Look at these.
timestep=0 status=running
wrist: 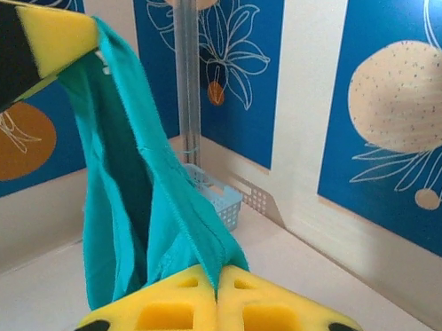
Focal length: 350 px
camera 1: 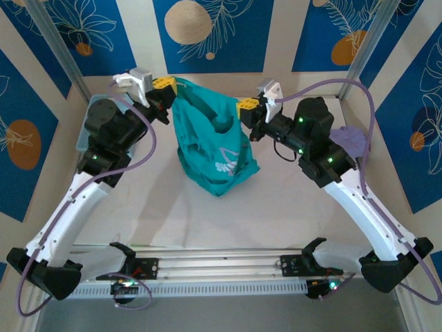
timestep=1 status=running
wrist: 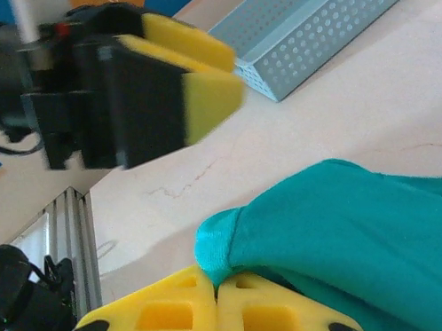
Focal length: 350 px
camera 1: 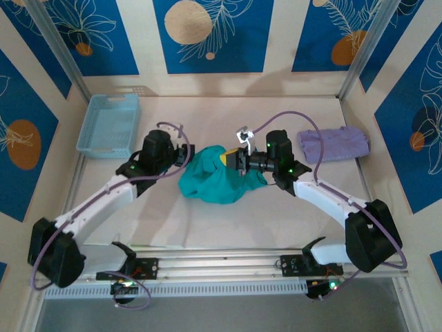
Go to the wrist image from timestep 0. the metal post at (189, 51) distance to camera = 83 centimetres.
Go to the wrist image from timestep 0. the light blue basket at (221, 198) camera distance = 82 centimetres.
